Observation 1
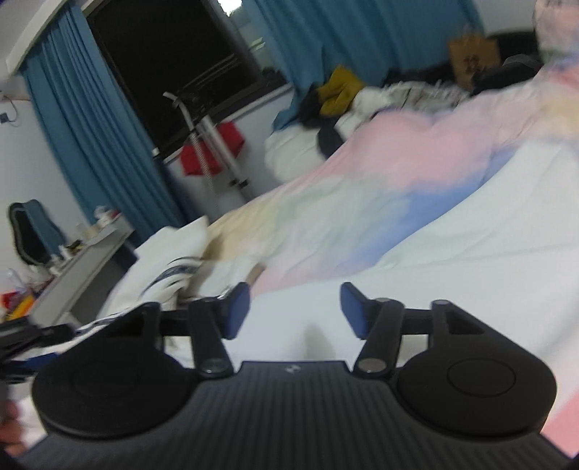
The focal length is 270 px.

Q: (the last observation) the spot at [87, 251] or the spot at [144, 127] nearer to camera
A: spot at [87, 251]
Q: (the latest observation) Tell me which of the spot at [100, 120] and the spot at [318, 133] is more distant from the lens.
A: spot at [100, 120]
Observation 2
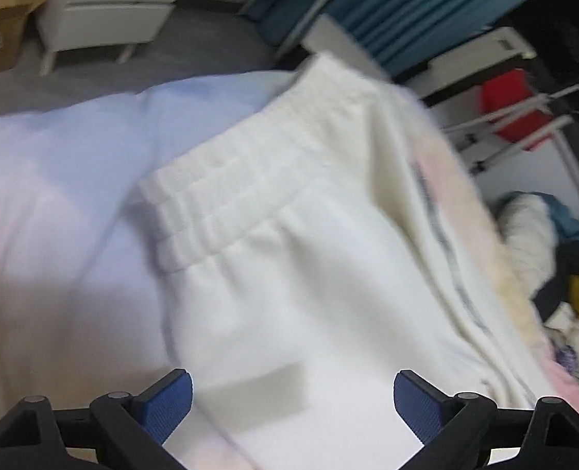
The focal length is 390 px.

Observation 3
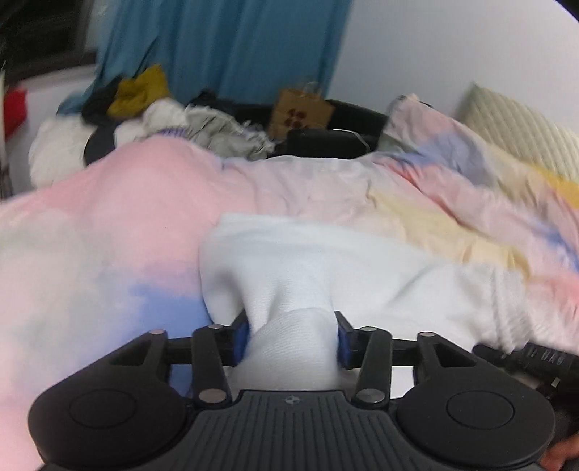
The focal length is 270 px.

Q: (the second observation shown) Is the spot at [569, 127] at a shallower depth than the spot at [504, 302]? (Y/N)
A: N
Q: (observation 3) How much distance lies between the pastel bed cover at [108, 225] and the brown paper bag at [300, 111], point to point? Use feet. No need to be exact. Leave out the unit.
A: 5
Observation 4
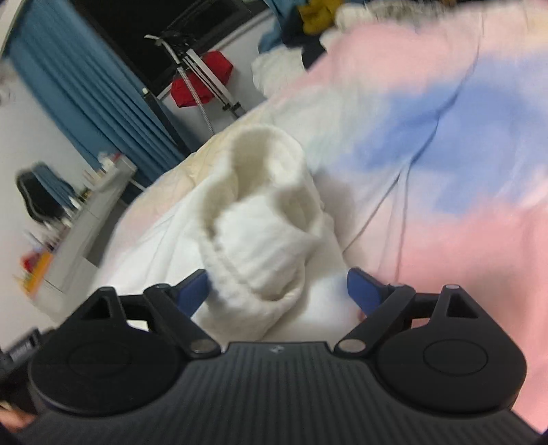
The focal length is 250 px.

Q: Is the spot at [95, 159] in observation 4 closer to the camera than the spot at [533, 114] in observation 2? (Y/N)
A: N
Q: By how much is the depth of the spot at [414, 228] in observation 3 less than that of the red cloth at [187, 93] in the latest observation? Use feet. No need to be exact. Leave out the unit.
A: 3
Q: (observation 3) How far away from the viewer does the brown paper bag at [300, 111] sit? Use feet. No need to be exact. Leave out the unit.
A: 5
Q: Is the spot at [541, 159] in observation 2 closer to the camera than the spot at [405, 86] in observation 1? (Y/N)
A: N
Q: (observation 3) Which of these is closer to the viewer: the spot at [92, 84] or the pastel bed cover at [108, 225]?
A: pastel bed cover at [108, 225]
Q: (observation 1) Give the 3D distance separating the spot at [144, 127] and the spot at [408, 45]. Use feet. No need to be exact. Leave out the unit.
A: 6
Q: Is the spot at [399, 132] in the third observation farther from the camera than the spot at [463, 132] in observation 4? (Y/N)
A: Y
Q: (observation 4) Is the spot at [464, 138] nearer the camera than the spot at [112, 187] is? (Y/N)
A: Y
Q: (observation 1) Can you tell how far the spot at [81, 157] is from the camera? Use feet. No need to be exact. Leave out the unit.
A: 5
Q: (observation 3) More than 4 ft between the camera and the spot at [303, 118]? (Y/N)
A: Y
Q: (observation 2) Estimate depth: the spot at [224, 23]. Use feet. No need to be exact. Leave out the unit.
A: 6
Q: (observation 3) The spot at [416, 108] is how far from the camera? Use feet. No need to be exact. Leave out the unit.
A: 3
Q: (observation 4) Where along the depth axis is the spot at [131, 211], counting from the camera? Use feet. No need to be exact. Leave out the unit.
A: 2
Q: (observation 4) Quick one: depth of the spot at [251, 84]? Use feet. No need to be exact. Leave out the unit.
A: 5
